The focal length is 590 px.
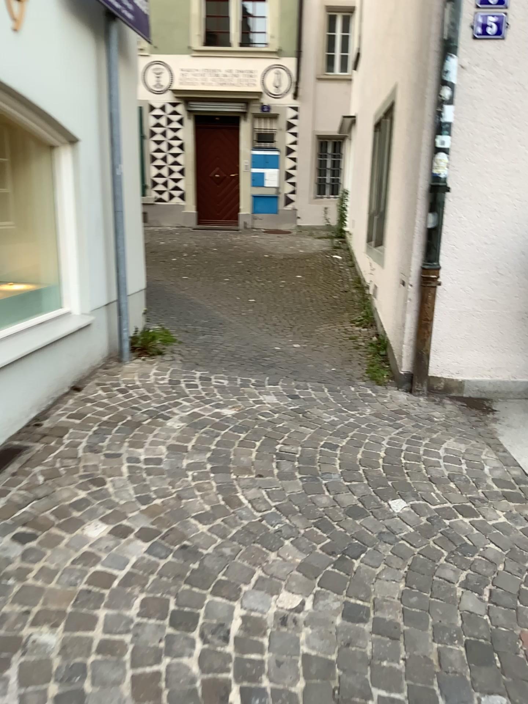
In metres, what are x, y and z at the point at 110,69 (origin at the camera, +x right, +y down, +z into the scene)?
(-1.12, -2.02, 4.21)

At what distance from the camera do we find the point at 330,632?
198 cm

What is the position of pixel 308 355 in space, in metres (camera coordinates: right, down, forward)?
(0.36, 0.04, 4.94)

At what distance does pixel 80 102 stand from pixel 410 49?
2.46 m

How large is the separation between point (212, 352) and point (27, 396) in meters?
1.76

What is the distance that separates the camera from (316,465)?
3.06m

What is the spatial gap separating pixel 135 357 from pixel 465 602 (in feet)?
9.81

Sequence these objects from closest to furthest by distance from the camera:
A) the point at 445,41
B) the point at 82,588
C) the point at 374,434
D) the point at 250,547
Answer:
the point at 82,588
the point at 250,547
the point at 374,434
the point at 445,41

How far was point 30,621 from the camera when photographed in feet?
6.20

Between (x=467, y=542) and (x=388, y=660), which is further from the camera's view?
(x=467, y=542)

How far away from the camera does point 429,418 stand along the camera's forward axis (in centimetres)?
379

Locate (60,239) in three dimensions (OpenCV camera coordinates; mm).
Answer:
(-1347, -728, 3855)

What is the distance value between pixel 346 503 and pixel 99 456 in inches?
48.7

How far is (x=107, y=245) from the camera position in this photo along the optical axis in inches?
170

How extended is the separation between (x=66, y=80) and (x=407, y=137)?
8.07ft

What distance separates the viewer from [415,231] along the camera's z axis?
164 inches

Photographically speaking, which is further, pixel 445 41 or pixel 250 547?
pixel 445 41

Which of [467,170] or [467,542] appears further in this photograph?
[467,170]

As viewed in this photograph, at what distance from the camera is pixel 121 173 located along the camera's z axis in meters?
4.53

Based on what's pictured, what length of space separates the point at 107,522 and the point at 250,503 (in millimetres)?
630

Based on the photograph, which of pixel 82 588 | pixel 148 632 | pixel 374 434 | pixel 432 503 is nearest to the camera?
pixel 148 632

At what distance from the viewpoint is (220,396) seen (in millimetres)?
3869

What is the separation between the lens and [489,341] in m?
4.22
